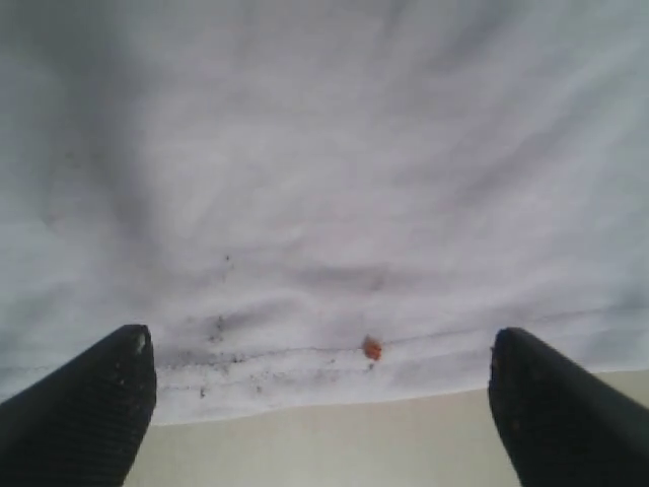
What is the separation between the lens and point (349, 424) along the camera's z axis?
0.526 feet

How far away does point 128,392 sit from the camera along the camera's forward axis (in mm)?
113

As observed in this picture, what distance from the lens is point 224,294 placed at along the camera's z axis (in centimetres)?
14.7

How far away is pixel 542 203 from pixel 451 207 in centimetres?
2.8

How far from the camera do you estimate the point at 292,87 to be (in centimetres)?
13.7

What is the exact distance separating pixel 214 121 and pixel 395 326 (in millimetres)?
82

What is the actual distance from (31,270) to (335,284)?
3.38 inches

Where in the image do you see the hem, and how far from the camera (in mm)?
[284,375], 155 mm

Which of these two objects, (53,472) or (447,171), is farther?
(447,171)

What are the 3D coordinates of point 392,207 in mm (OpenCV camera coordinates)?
(20, -4, 146)

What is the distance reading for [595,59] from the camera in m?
0.143

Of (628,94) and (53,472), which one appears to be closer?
(53,472)

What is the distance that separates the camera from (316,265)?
0.483ft

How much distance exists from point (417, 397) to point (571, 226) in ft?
0.236

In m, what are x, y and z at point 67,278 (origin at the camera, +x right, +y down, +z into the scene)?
(-0.073, 0.016, 0.143)

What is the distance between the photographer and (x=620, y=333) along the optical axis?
16.7 centimetres

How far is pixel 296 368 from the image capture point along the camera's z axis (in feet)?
0.508

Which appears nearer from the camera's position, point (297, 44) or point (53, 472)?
point (53, 472)
